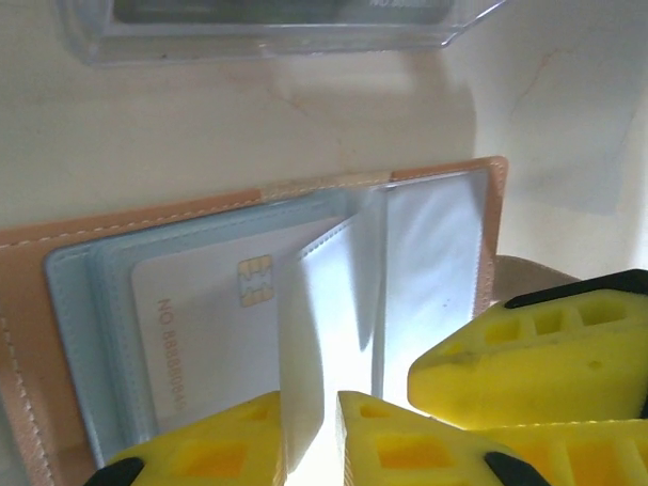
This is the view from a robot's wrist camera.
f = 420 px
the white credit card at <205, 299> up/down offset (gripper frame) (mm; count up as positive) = 23
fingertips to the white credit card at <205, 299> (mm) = 35
